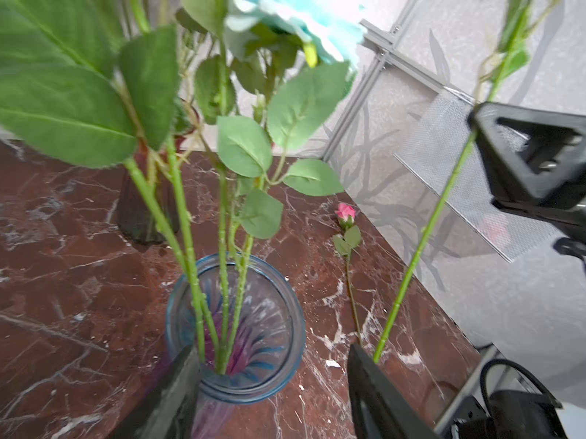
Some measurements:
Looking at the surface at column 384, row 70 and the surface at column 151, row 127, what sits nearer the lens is the surface at column 151, row 127.
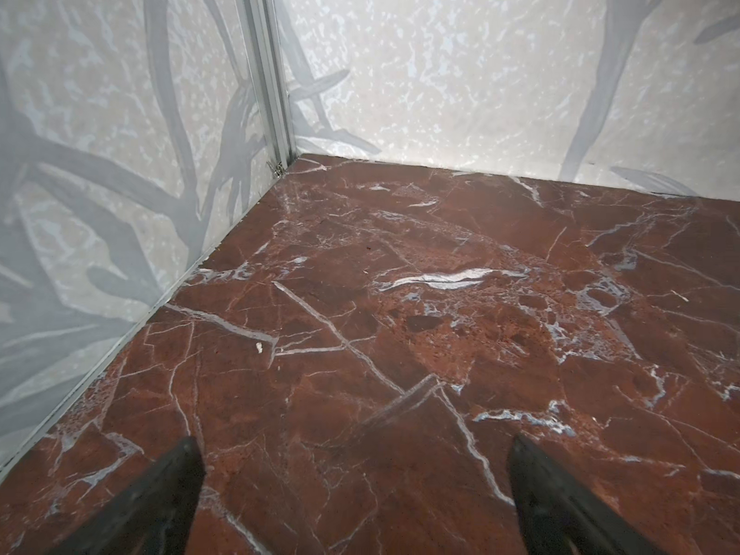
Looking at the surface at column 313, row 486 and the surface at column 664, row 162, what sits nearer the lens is the surface at column 313, row 486.
